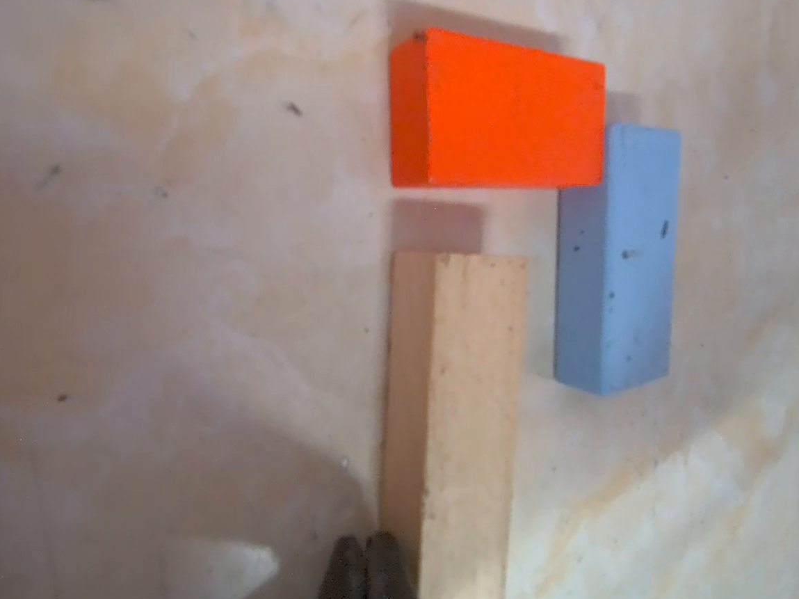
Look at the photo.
Q: Ignore everything else; how wide is the matte light blue block at (621, 218)? (in mm) Digits only.
A: 30
